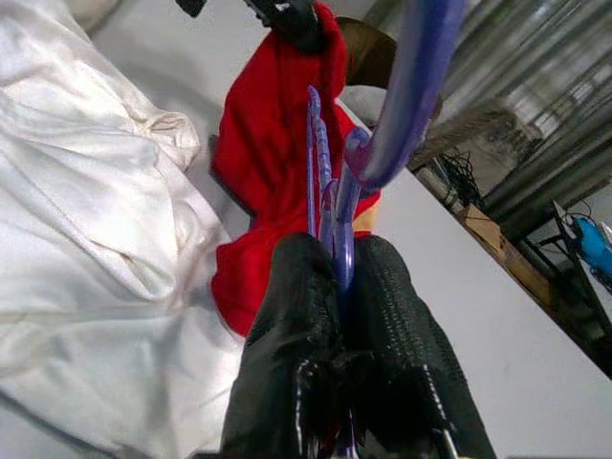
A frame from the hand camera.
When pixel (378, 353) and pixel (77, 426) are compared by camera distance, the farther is pixel (77, 426).
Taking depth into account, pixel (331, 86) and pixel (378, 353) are 22.4 centimetres apart.
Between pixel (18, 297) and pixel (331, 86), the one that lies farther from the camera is pixel (331, 86).
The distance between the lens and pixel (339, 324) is 7.0 centimetres.
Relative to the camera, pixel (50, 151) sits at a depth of 17.6 centimetres.
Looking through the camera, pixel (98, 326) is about 15.7 centimetres away.
